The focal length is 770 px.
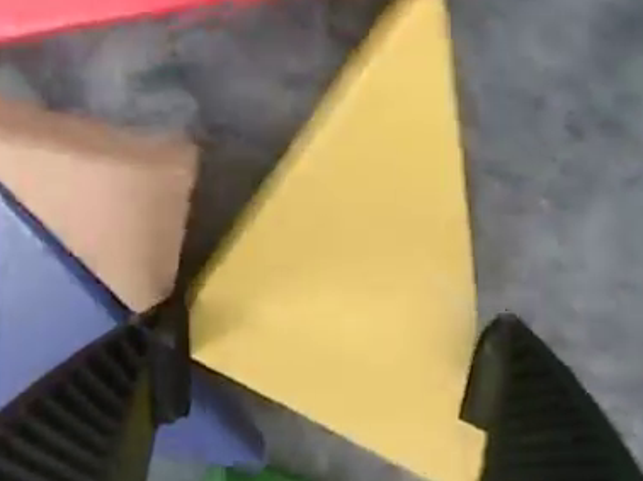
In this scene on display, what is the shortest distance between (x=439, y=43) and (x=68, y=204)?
5.5 centimetres

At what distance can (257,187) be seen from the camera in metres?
0.119

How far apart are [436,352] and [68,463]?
0.061m

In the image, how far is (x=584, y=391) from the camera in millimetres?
107

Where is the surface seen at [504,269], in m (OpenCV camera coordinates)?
(0.029, 0.004, 0.127)

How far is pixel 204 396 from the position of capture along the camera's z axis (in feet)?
0.431

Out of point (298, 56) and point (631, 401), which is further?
point (631, 401)

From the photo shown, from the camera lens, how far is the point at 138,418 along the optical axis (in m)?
0.104

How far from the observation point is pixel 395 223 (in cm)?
11.3

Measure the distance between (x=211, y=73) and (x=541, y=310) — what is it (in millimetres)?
66

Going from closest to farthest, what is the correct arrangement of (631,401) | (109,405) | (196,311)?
(109,405), (196,311), (631,401)

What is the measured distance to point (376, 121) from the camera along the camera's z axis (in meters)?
0.104

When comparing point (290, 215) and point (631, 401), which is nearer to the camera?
point (290, 215)

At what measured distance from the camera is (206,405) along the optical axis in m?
0.131

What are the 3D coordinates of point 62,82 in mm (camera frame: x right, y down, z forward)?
(-38, -23, 109)

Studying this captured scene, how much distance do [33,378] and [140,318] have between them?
0.080 ft

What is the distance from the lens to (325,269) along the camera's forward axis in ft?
0.383

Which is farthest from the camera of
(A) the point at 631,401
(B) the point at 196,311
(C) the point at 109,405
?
(A) the point at 631,401

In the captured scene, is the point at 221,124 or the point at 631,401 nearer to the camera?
the point at 221,124

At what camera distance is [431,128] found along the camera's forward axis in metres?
0.105

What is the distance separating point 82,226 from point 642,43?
81mm

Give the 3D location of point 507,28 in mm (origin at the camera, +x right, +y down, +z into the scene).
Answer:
(25, -29, 107)

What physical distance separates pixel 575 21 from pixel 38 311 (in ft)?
0.293
